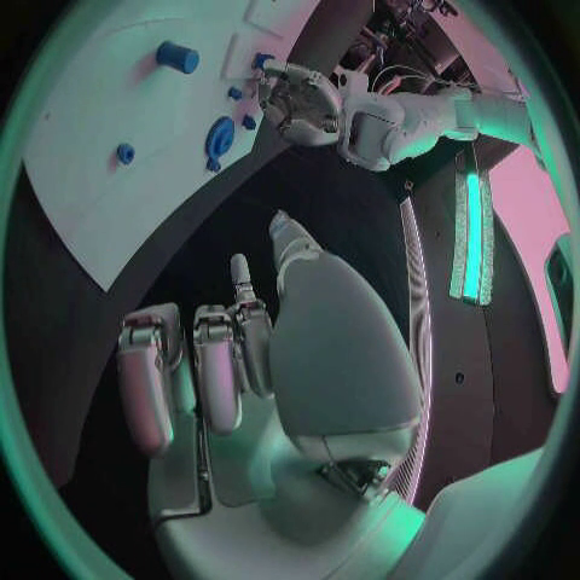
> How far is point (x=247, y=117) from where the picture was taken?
23.8 cm
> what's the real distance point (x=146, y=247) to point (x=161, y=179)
10.7 cm
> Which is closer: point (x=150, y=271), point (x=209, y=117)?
point (x=209, y=117)
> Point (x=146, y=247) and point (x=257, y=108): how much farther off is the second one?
3.6 cm
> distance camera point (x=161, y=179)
15.8 cm
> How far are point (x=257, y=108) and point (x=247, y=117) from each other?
3.9 cm
